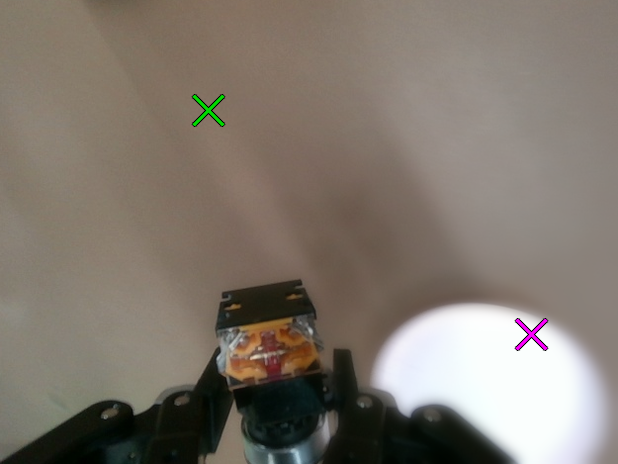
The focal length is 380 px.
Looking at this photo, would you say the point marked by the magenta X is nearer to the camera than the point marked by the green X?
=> Yes.
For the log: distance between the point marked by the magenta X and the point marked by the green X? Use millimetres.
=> 364
